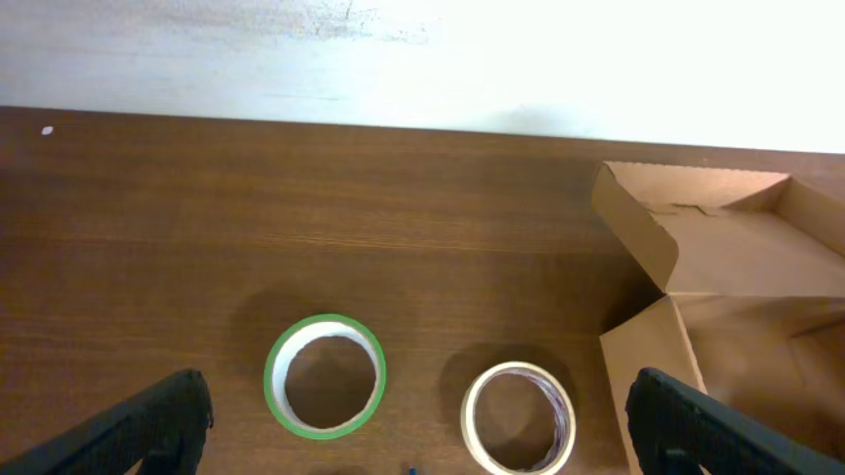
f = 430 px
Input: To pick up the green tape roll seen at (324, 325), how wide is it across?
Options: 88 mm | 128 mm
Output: 88 mm
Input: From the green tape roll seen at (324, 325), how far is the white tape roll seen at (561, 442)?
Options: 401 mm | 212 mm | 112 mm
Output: 212 mm
